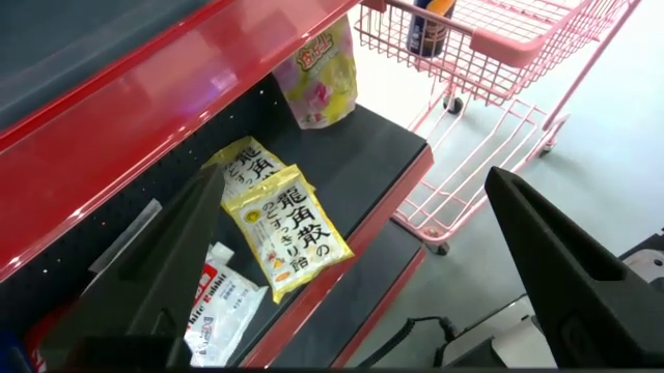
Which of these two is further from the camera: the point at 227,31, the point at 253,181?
point at 253,181
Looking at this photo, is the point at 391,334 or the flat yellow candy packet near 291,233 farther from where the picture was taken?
point at 391,334
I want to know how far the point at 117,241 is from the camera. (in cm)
53.1
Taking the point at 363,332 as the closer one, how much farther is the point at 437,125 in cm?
36.8
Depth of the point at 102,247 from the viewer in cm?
53.9
